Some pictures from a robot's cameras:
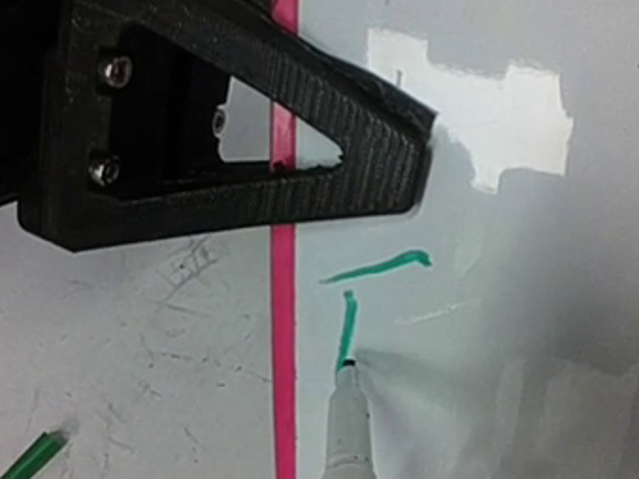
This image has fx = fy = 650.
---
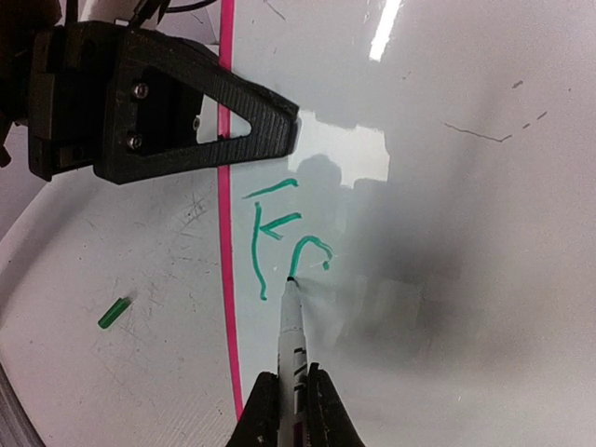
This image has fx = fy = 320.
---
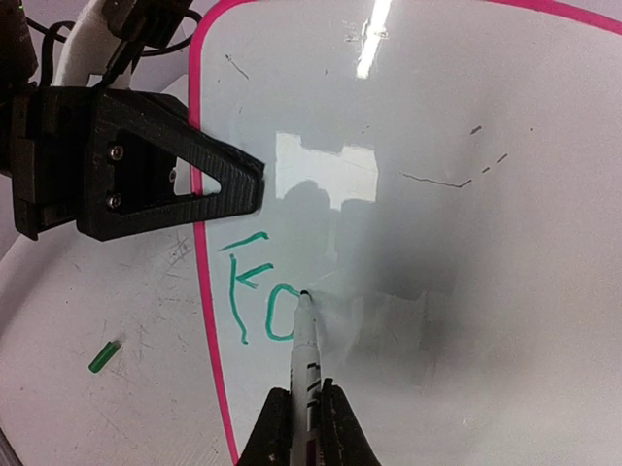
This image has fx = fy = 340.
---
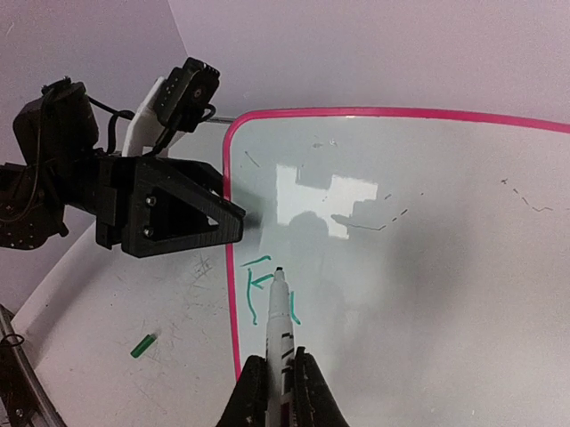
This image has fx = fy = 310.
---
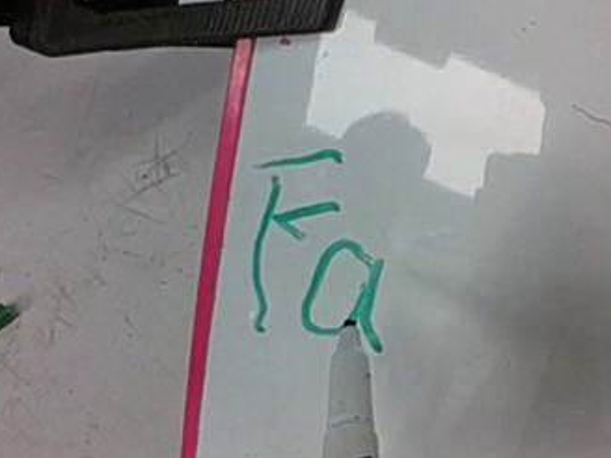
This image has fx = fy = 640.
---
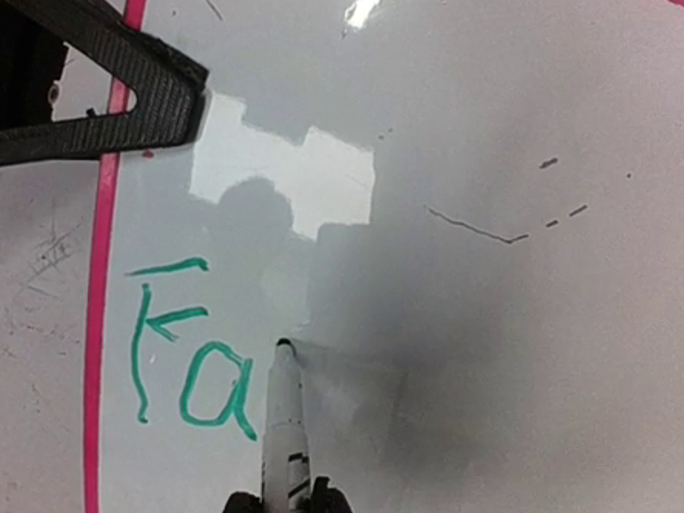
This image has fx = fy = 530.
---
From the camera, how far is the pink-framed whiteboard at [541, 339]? 130 millimeters
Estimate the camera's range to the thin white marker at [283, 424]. 108 millimeters
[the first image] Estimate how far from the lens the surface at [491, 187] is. 118 millimeters
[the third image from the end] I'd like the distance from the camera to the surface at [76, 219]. 577 millimeters
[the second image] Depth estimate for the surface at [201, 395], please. 253 millimeters
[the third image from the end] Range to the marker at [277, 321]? 107 millimeters
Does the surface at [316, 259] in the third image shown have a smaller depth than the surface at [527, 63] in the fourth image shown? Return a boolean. True
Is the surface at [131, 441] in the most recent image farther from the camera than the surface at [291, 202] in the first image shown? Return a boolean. True
